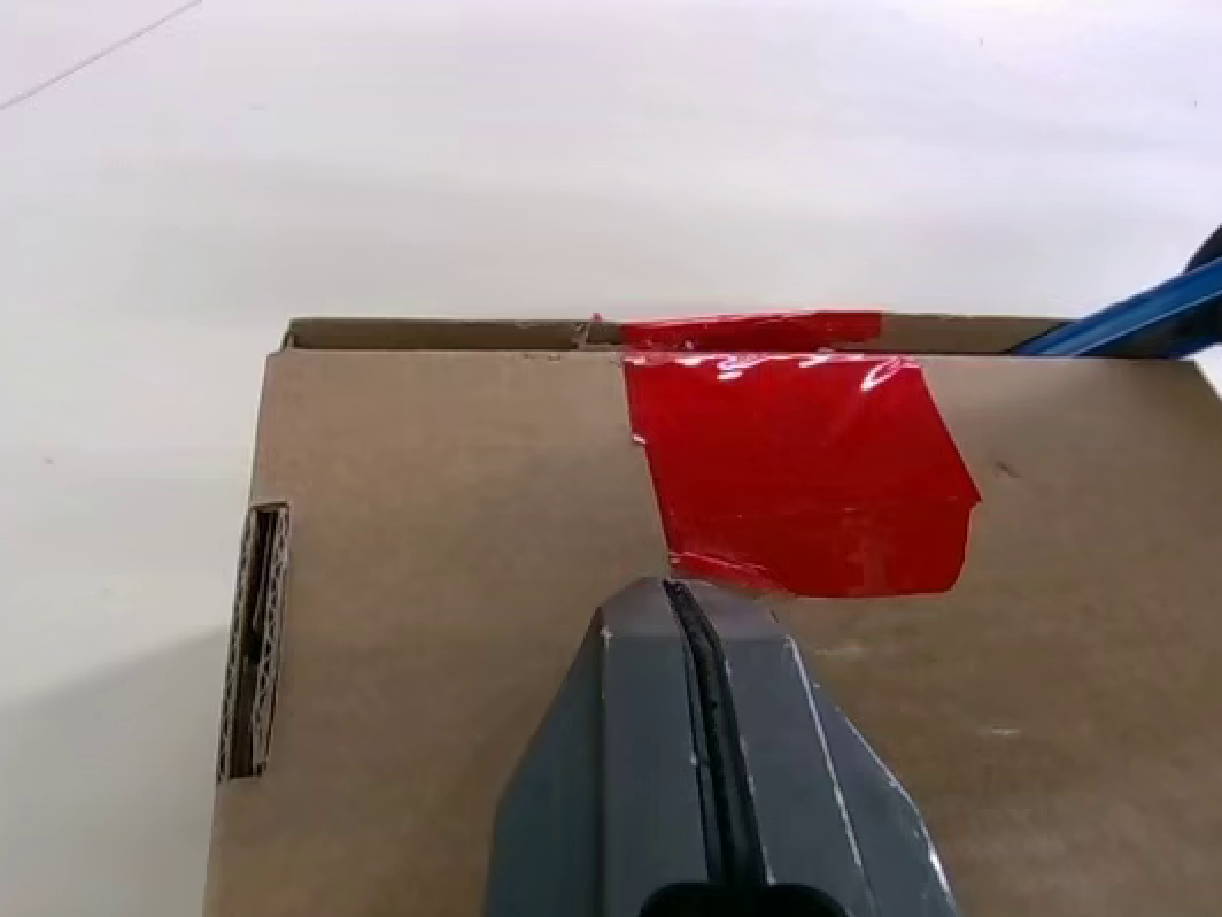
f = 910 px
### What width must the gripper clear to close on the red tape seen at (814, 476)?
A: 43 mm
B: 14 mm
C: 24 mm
A

